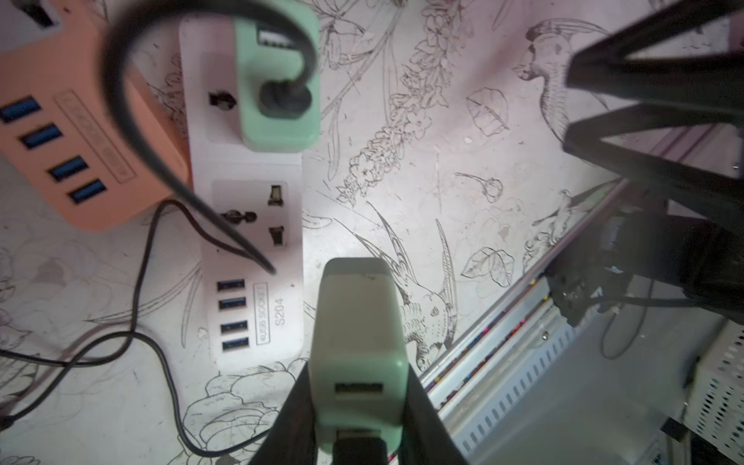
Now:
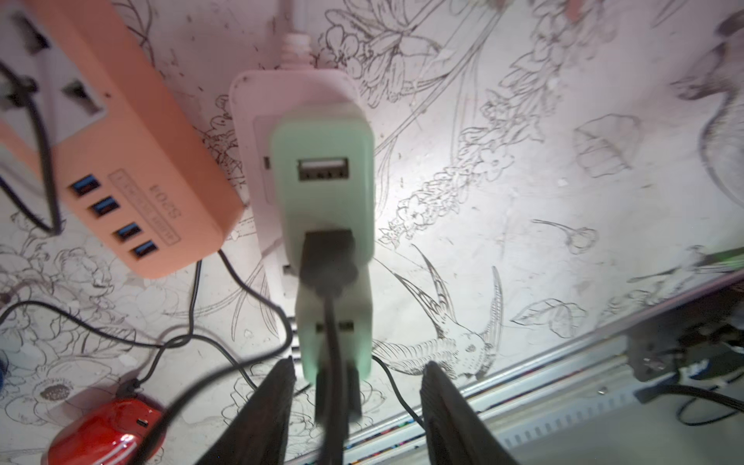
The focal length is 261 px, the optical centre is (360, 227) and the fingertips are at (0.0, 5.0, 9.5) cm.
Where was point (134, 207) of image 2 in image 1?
[81, 135]
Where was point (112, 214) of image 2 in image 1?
[51, 144]
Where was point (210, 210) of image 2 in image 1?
[172, 141]
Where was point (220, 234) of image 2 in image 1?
[184, 167]
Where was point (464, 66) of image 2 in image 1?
[383, 45]
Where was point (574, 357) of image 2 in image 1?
[516, 307]
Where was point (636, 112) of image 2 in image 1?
[499, 87]
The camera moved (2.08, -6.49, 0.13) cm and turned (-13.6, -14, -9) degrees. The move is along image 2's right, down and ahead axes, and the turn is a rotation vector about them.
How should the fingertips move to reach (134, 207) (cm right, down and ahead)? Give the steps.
Same point in image 1: (81, 135)
Lens distortion: small
Corrected for the turn = (81, 135) rotated by (13.6, 14, 9) degrees = (187, 48)
Shift in y = 48 - 207 = -159 px
Pixels from centre = 48 - 227 = -179 px
Depth = (focal length · move down - pixels from centre · move ahead) / shift = (261 · (-6.49) - (-179) · 0.13) / (-159) = (-1693.89 - (-23.27)) / (-159) = -1670.62 / (-159) = 10.5 cm
Right of the camera = (x - centre x) · depth / focal length = (134 - 360) · 10.5 / 261 = -9.1 cm
Down from the camera = (y - centre y) · depth / focal length = (207 - 227) · 10.5 / 261 = -0.8 cm
From the fingertips = (right, down, depth) - fingertips = (-9.1, -0.8, 10.5) - (0.0, 5.0, 9.5) = (-9.1, -5.8, 1.0) cm
If I closed now, would that point be between the fingertips? no
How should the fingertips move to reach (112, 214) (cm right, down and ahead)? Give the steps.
Same point in image 1: (51, 144)
Lens distortion: small
Corrected for the turn = (51, 144) rotated by (13.6, 14, 9) degrees = (165, 57)
Shift in y = 57 - 214 = -157 px
Pixels from centre = 57 - 227 = -170 px
Depth = (focal length · move down - pixels from centre · move ahead) / shift = (261 · (-6.49) - (-170) · 0.13) / (-157) = (-1693.89 - (-22.1)) / (-157) = -1671.79 / (-157) = 10.6 cm
Right of the camera = (x - centre x) · depth / focal length = (112 - 360) · 10.6 / 261 = -10.1 cm
Down from the camera = (y - centre y) · depth / focal length = (214 - 227) · 10.6 / 261 = -0.5 cm
From the fingertips = (right, down, depth) - fingertips = (-10.1, -0.5, 10.6) - (0.0, 5.0, 9.5) = (-10.1, -5.5, 1.1) cm
If I closed now, would that point be between the fingertips? no
